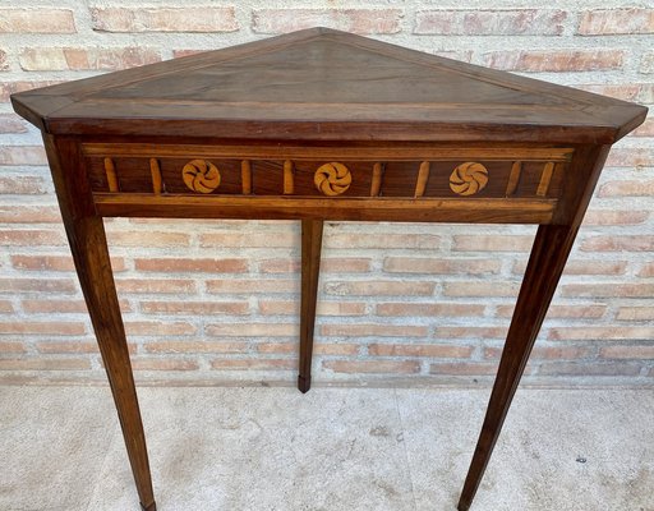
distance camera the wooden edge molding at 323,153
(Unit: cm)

About 85.7 centimetres

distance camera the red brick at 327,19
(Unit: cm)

About 120.2 centimetres

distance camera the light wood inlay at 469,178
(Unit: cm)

About 87.8 centimetres

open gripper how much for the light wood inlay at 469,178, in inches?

About 1.9 inches

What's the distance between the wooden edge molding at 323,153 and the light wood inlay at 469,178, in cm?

About 18.0 centimetres

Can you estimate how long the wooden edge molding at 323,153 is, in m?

About 0.577 metres

